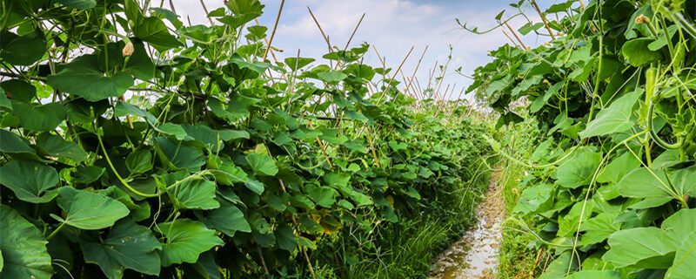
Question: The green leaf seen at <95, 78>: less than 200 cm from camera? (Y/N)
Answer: Y.

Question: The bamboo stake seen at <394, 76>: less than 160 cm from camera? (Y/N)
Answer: N.

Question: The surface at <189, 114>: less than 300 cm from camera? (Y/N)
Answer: Y.

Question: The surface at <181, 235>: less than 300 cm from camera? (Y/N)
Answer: Y.

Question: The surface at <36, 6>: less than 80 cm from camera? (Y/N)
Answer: N.

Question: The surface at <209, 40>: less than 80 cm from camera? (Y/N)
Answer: N.

